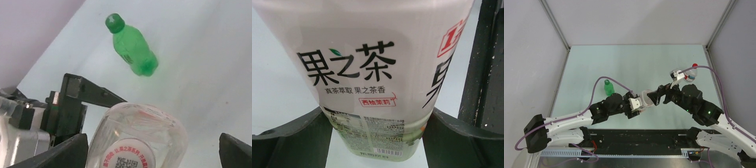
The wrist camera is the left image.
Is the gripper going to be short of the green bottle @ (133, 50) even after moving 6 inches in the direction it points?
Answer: Yes
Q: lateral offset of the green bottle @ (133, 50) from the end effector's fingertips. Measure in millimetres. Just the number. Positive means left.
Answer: 39
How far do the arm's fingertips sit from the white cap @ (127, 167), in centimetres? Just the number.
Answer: 2.7
